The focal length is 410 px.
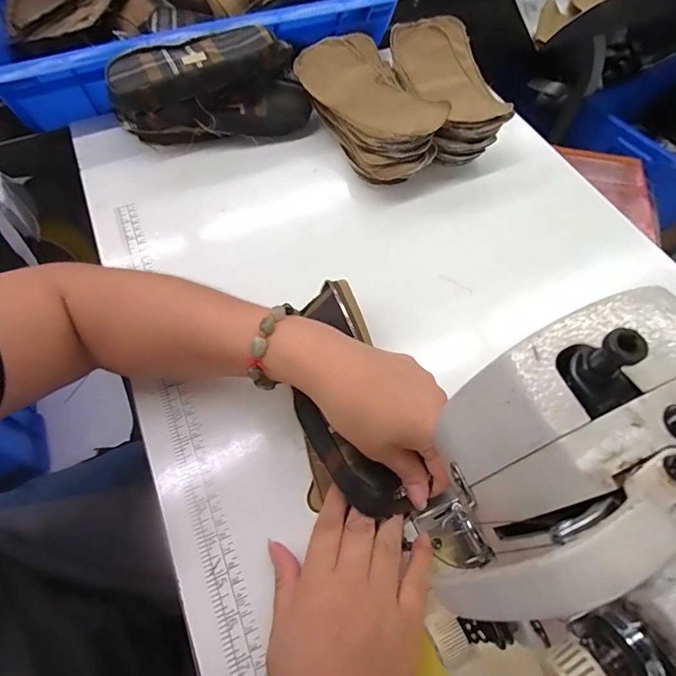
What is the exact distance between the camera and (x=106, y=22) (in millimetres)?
540

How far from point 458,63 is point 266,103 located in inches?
9.62

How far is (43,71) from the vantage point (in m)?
0.445

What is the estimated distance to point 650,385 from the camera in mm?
113

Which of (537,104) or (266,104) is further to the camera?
(537,104)

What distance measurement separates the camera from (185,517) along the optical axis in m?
0.299

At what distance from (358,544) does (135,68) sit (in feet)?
1.673

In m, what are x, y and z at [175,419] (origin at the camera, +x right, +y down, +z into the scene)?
(-0.134, 0.067, 0.336)

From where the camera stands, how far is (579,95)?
101.9cm

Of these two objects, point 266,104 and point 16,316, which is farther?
point 266,104

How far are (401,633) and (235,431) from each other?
180 millimetres

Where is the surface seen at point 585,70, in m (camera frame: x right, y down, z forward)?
(0.614, -0.665, 1.015)

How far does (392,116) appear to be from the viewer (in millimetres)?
467

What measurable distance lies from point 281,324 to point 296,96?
1.170 ft

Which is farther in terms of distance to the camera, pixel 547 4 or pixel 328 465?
pixel 547 4

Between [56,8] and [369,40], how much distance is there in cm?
44.0

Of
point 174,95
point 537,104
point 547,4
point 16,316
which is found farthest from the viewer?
point 537,104

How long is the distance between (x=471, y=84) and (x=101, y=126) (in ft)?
1.504

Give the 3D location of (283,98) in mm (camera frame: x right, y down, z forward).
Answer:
(-66, -287, 489)

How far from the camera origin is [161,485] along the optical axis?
0.309 metres

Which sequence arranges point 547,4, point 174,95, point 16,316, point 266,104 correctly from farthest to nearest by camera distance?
point 547,4, point 266,104, point 174,95, point 16,316

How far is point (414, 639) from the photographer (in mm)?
236

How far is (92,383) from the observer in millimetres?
707
